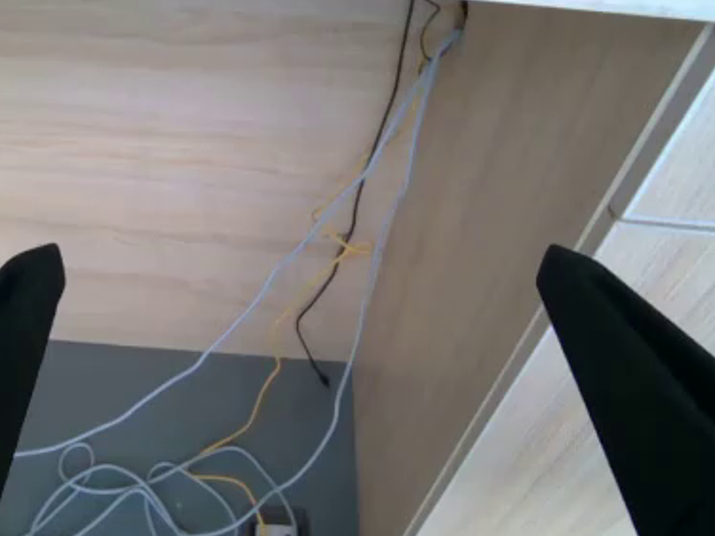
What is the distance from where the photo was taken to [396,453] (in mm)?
876

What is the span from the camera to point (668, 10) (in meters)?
0.344

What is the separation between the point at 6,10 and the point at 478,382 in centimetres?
71.4

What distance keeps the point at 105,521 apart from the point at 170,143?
1.983 feet

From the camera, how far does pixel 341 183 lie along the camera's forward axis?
0.969 m

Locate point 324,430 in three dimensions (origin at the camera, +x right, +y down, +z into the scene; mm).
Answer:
(-62, 292, 1139)

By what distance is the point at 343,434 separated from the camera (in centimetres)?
114.4

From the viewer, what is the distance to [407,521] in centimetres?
79.9

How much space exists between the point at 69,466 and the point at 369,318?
22.32 inches

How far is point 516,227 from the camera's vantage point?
1.910ft

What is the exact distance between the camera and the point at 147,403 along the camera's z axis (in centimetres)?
110.9

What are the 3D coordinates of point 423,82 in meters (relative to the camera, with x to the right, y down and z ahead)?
(0.077, -0.227, 0.826)

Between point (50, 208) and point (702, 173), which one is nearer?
point (702, 173)

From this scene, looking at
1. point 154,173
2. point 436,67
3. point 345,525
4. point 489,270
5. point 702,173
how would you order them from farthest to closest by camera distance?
1. point 345,525
2. point 154,173
3. point 436,67
4. point 489,270
5. point 702,173

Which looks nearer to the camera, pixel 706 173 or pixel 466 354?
pixel 706 173

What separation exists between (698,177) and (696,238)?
0.050 meters

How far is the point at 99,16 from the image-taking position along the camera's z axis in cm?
77.9

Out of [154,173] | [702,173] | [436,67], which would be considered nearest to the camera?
[702,173]

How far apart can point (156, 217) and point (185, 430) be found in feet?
1.248

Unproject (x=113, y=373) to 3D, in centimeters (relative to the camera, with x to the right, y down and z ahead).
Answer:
(-45.3, 19.8, 113.5)

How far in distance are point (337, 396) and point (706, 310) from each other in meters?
0.766

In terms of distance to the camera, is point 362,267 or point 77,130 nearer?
point 77,130

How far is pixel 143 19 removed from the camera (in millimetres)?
786
